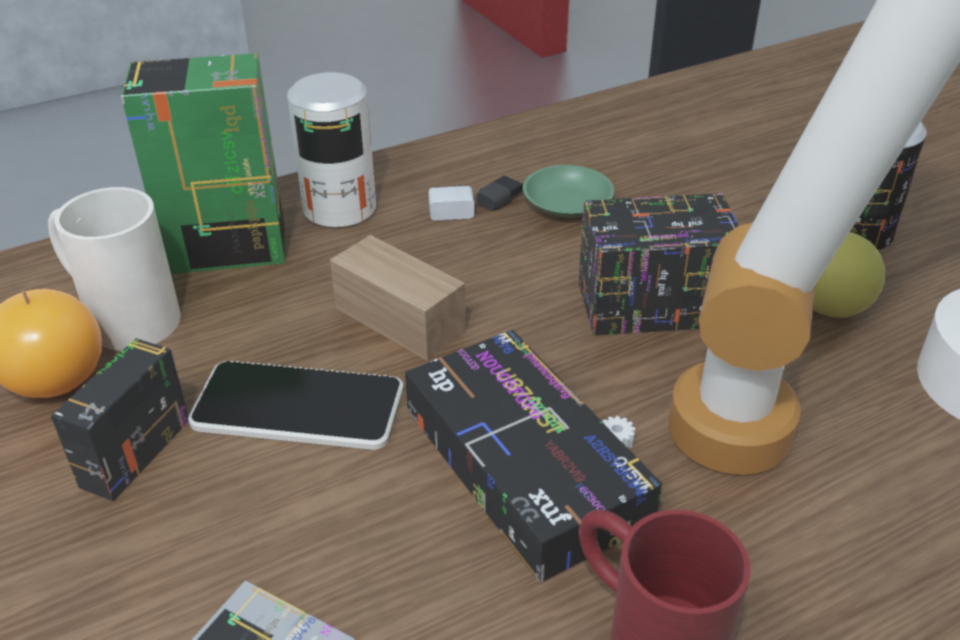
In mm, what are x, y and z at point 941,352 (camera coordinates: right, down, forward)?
(324, 23, 701)

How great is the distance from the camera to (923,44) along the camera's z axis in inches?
18.66

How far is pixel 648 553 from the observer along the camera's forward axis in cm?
55.6

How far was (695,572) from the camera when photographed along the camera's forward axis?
0.564 m

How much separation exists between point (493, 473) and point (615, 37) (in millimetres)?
2611

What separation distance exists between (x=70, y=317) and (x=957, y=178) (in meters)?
0.795

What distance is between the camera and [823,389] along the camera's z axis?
72.7 centimetres

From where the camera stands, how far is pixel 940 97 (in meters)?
1.081

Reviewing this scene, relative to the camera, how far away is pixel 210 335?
77.8 cm

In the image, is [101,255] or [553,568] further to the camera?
[101,255]

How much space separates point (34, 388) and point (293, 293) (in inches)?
8.36

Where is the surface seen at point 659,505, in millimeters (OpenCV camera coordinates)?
(116, 120, 644)

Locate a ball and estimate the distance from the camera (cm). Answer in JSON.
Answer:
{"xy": [850, 279], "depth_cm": 74.6}

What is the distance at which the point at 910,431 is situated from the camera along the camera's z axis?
69.4 centimetres

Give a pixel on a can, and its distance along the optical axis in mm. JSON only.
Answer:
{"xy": [333, 149], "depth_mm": 837}

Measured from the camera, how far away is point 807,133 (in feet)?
1.765

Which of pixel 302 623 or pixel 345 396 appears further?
pixel 345 396

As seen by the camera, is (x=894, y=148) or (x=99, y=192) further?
(x=99, y=192)

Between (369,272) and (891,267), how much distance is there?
0.439m
